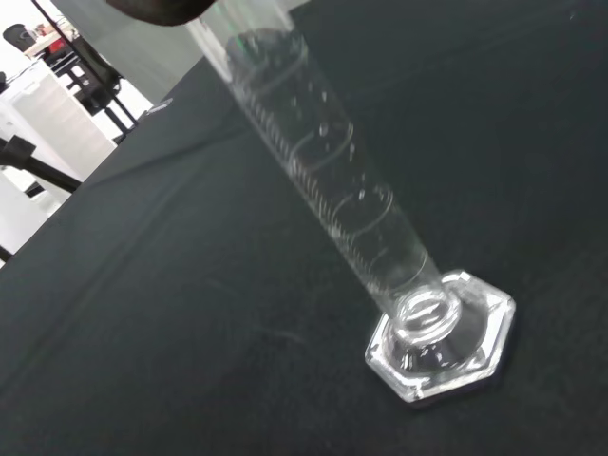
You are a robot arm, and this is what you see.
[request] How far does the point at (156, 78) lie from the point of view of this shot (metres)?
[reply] 2.370
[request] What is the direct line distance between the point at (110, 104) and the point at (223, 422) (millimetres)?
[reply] 3735
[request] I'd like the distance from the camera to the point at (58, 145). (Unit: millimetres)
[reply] 2553
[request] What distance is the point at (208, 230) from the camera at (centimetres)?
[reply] 44.5
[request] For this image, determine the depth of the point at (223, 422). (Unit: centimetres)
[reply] 27.7
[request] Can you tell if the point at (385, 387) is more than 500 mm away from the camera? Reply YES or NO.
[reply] NO
